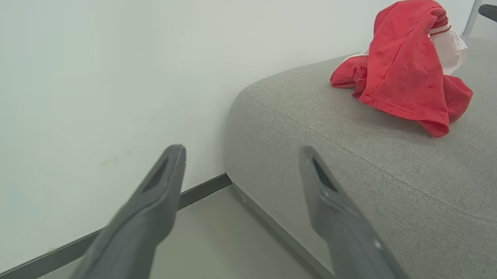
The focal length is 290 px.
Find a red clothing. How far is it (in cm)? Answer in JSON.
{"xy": [398, 79], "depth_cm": 40.3}
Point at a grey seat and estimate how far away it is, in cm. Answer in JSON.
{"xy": [455, 193], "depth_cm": 35.2}
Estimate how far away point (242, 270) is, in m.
0.629
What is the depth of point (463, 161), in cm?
38.3
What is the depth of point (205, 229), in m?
0.716
